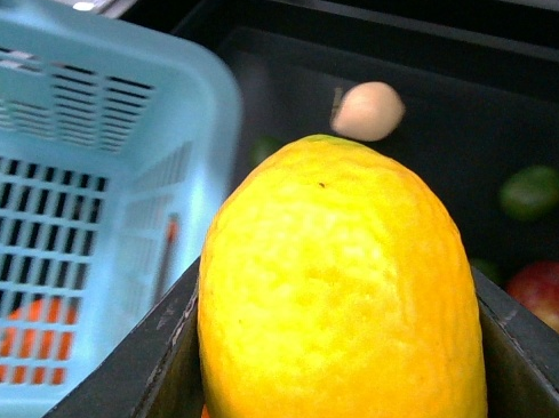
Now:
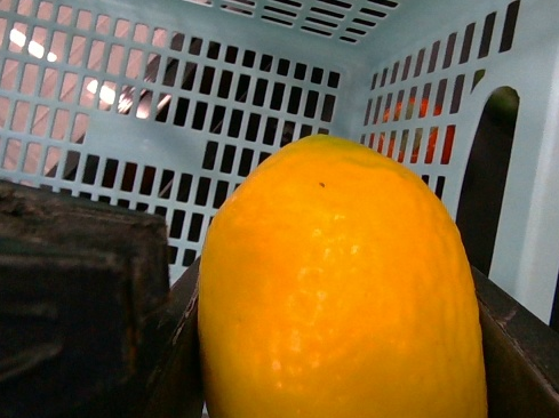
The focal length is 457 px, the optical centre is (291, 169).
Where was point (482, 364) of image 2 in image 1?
on the gripper
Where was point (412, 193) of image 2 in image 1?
moved
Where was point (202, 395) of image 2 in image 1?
on the gripper
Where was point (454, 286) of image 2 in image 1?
on the gripper
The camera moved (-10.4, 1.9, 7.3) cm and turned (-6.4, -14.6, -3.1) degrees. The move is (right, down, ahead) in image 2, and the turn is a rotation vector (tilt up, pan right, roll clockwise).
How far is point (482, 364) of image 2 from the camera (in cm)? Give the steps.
In image 1: it moves with the camera, so can't triangulate
Depth ≈ 7.4 cm
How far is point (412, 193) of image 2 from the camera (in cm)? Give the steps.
In image 1: it moved, so can't triangulate
Depth ≈ 7.5 cm
